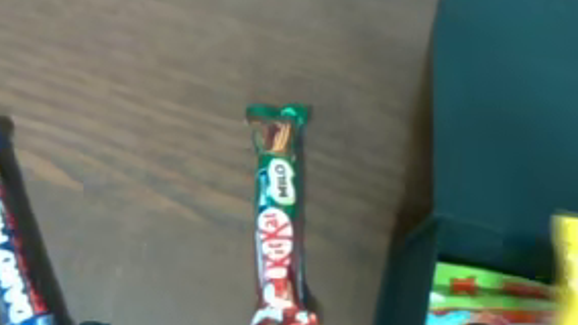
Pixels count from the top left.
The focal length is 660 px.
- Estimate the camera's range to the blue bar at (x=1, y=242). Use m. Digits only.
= 0.345
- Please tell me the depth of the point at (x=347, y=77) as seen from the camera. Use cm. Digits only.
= 44.1
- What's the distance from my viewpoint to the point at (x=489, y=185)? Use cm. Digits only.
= 35.2
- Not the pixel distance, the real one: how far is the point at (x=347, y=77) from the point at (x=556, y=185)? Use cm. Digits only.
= 14.9
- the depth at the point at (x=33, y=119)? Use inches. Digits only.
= 15.7
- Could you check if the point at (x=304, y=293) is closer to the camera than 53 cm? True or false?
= True.
